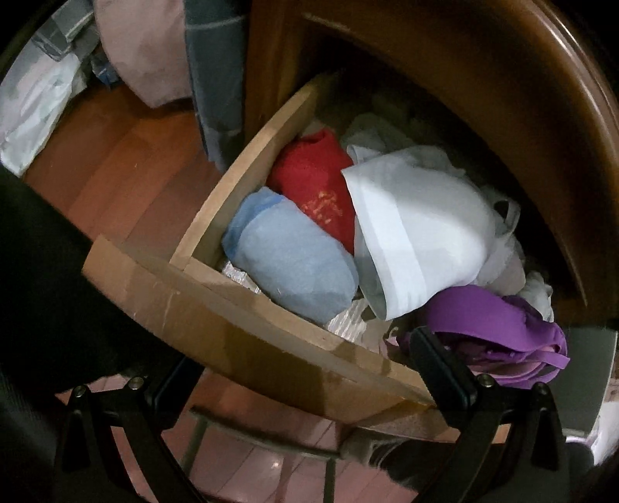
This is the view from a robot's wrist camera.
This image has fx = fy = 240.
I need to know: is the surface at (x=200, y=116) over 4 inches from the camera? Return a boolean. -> True
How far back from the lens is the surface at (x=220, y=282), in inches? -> 4.3 inches
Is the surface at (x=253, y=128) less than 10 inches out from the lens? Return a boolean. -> True
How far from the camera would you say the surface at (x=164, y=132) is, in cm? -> 43.9 centimeters
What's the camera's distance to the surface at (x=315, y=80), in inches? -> 5.2 inches
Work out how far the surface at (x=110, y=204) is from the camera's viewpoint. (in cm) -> 40.0 centimeters
